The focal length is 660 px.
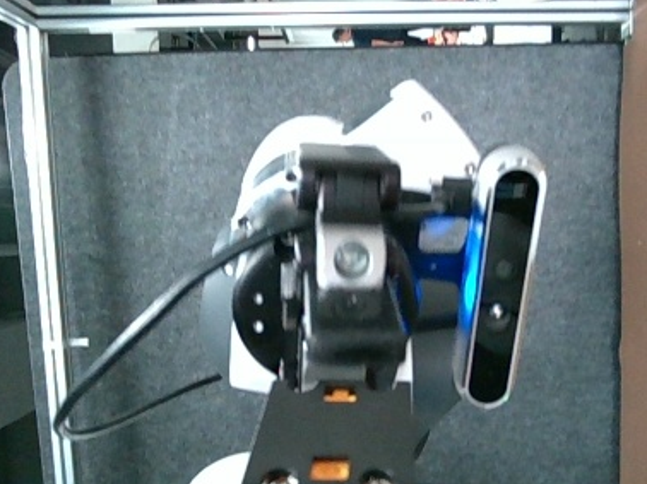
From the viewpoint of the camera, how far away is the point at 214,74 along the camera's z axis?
4.644 ft

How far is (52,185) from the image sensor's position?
4.567ft

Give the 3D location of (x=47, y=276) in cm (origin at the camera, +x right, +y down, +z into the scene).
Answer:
(-54.8, 7.1, 138.4)

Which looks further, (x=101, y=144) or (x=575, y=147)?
(x=101, y=144)

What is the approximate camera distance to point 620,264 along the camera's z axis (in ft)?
4.393

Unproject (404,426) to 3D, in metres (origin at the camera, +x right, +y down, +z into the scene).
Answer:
(0.016, 0.036, 0.128)

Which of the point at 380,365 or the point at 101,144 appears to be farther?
the point at 101,144

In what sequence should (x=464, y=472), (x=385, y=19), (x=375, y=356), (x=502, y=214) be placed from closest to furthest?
1. (x=375, y=356)
2. (x=502, y=214)
3. (x=385, y=19)
4. (x=464, y=472)

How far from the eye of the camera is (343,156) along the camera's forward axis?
0.671ft

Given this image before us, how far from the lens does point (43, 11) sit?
1.329m

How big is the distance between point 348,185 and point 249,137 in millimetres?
1240

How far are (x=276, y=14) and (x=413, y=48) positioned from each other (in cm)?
28.4

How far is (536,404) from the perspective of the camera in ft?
4.525

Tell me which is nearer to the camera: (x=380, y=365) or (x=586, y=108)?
(x=380, y=365)

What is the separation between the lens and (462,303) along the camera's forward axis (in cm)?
26.5

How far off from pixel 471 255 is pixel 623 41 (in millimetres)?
1259

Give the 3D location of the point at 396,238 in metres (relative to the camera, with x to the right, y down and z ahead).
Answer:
(0.027, -0.001, 0.240)

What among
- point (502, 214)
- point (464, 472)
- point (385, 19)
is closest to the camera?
point (502, 214)

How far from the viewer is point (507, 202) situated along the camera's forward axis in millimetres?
249

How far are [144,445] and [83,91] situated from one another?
756 millimetres

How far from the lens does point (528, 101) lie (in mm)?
1357

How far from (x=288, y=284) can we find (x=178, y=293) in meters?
0.107

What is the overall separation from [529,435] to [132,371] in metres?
0.866
